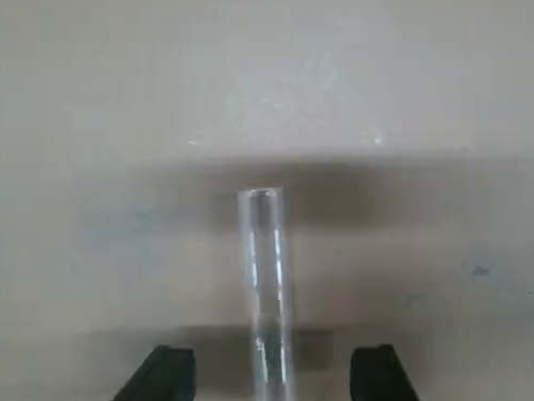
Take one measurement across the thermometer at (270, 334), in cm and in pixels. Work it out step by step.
Actual size ≈ 1.7 cm
Endpoints: (253, 336), (291, 333)
Apparent size = √((291 - 253)² + (336 - 333)²) = 38 px
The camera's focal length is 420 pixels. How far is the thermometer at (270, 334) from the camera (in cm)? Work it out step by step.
Distance from the camera = focal length · actual size / apparent size = 420 · 1.7 / 38 = 18.8 cm
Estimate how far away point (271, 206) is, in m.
0.17
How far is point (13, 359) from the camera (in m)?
0.19
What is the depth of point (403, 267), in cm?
17.7
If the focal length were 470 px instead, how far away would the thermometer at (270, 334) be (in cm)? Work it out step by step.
Distance from the camera = focal length · actual size / apparent size = 470 · 1.7 / 38 = 21.0 cm
